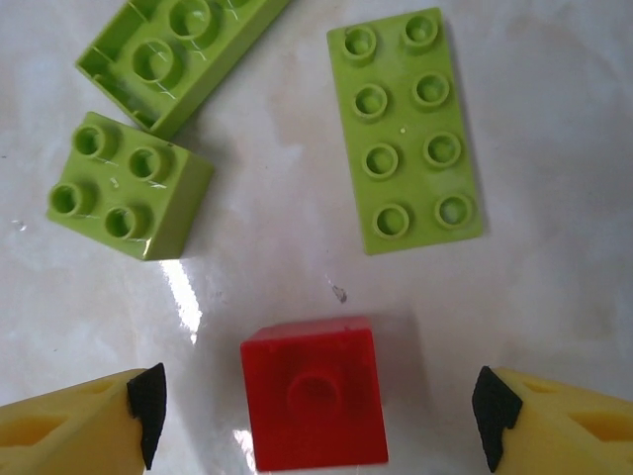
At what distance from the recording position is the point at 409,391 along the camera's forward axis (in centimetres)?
11.2

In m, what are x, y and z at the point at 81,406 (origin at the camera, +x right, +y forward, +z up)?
(-0.043, 0.071, -0.030)

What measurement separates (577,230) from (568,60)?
0.048 metres

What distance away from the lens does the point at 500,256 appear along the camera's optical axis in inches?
4.35

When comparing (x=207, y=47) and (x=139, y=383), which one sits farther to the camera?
(x=207, y=47)

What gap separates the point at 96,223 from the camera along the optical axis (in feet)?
0.335

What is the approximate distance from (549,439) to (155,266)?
0.108 m

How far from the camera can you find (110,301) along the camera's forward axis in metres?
0.122

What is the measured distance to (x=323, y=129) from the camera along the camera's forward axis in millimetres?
116

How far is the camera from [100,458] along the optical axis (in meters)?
0.068

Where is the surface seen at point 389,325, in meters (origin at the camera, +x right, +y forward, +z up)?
(0.021, 0.113, -0.024)

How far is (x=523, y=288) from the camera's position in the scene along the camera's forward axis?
4.31 inches

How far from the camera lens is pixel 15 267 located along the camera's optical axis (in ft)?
0.411

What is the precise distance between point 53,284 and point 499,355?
13.9 centimetres

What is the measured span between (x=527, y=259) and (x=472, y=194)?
27 millimetres

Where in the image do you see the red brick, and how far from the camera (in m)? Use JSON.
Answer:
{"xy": [315, 404], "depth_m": 0.091}

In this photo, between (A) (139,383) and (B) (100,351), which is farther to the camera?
(B) (100,351)

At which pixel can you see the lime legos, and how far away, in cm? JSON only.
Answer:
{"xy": [124, 188], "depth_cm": 10.2}
